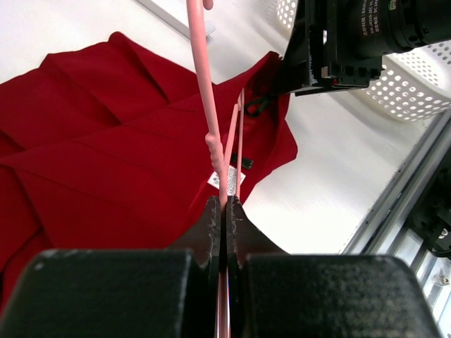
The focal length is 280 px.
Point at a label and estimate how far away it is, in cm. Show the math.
Position in the image: (371, 13)
Edge pixels: (361, 18), (378, 18)
Size in pixels = 378 - 361 = 17 px
True size ≈ 1.3 cm
Depth = focal length · true size / size in pixels = 280 · 1.3 / 17 = 21.4 cm
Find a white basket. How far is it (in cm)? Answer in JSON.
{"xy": [412, 89], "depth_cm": 35.1}
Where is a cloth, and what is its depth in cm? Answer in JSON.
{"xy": [106, 169], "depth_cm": 27.9}
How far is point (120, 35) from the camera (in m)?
0.375
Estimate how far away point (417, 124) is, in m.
0.423
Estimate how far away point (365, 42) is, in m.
0.228
